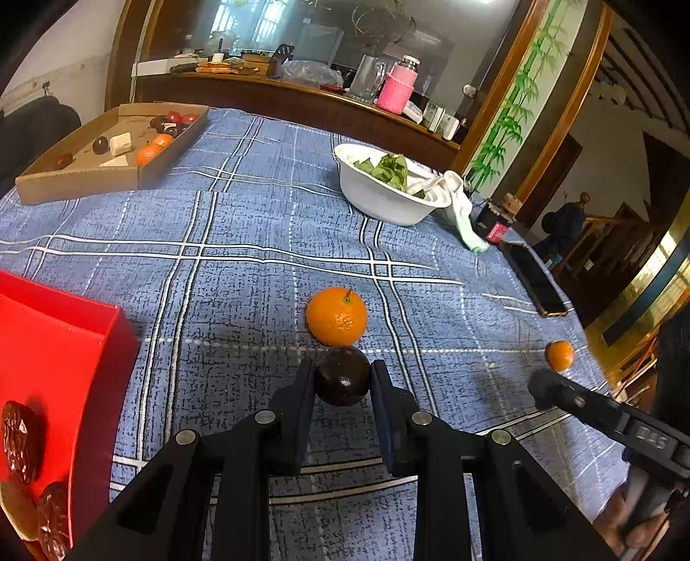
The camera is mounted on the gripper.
[request] The smaller orange @ (559, 355) is how far from the spot at pixel (375, 397)? Answer in centimetres. Round it.
[reply] 26 cm
[request] Depth order question: does the smaller orange @ (559, 355) come after the dark round fruit @ (343, 376) going away from the camera?
[reply] yes
[request] i need the depth for the blue plaid cloth @ (242, 242)
Answer in centimetres. Round it.
[reply] 20 cm
[request] what depth is the spot at pixel (491, 348) at
Answer in centimetres. Round it.
[reply] 21 cm
[request] What's the z-distance of the spot at pixel (455, 393) from the camera? Answer in centimetres. Round it.
[reply] 17 cm
[request] From the camera, how far is the spot at pixel (331, 514)? Answer in centimetres. Round it.
[reply] 9 cm
[request] Is the spot at pixel (375, 397) further away from the camera than the spot at pixel (174, 256)?
[reply] no
